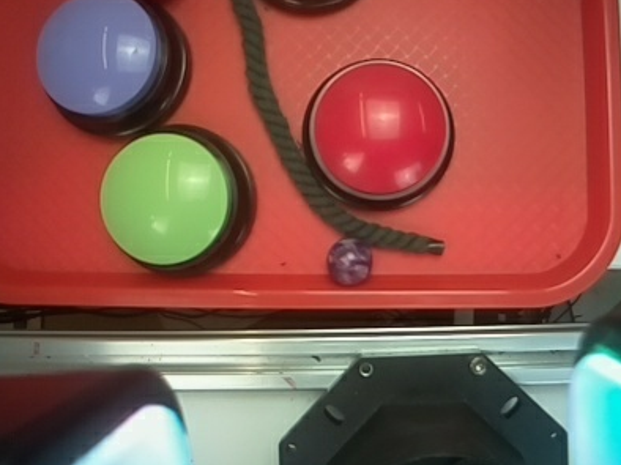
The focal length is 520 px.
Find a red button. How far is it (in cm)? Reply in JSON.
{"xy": [380, 128], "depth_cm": 27.8}
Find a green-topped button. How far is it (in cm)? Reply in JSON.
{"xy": [167, 197], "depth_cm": 26.5}
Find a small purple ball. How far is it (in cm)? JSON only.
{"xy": [350, 260], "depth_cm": 28.4}
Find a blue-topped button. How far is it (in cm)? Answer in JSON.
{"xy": [100, 54], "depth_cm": 26.9}
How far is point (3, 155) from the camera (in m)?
0.298
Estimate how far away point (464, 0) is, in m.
0.309
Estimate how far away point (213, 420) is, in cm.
29.1
